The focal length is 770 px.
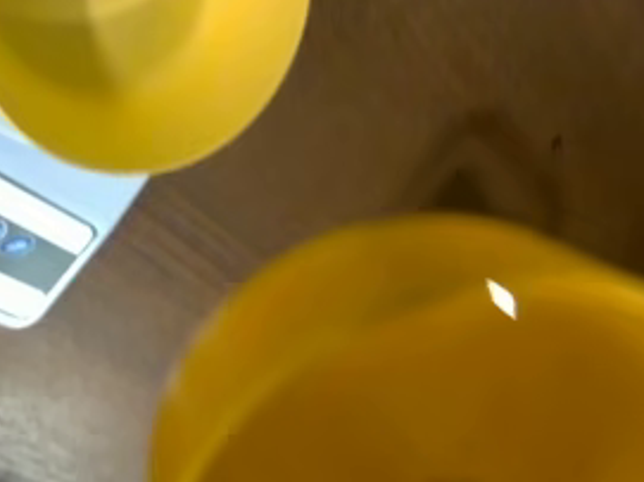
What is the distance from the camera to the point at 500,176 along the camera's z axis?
51.7cm

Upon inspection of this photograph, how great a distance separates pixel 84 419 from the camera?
0.398m

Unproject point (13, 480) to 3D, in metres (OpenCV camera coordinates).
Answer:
(-0.162, 0.126, 0.386)

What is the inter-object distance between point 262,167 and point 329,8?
0.278 ft

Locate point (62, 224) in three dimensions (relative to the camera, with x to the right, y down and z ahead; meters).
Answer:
(-0.111, -0.007, 0.320)

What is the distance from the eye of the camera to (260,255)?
0.422 metres

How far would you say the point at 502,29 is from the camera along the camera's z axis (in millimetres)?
462

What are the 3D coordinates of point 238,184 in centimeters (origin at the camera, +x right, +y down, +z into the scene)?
(-4.3, -2.9, 39.3)

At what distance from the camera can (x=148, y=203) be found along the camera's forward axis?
0.366 meters

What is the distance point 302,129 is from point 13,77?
0.179 metres

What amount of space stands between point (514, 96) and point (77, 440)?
330 mm

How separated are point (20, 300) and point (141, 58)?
12.2cm

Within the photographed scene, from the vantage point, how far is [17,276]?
32.1cm

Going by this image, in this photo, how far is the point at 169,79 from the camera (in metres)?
0.295

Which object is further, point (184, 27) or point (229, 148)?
point (229, 148)

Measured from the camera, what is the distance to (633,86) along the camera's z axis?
0.563m

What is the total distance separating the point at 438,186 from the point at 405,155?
0.127 ft

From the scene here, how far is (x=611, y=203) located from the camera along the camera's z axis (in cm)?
61.0

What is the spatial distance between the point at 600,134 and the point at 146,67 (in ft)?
1.232
